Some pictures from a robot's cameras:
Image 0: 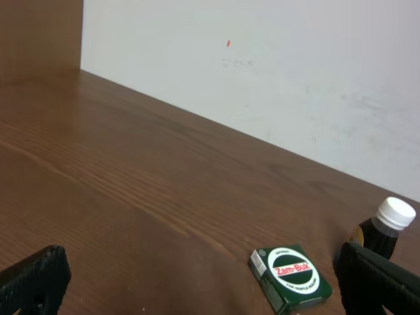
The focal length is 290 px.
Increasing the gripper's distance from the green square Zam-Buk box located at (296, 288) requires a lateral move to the left.
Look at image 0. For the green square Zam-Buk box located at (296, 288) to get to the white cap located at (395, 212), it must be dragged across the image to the right.
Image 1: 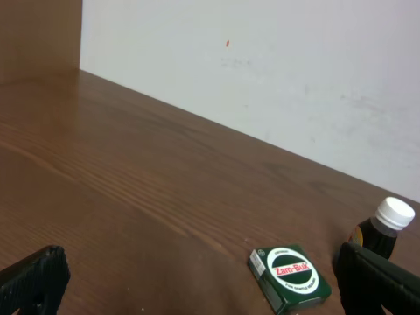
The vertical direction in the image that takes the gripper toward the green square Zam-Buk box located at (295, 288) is down.
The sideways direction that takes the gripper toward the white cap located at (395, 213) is right.
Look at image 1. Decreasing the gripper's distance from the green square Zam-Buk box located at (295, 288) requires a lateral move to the right.
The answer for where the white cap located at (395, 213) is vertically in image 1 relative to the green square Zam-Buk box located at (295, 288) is up.
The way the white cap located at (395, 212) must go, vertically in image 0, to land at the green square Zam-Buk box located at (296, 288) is down.
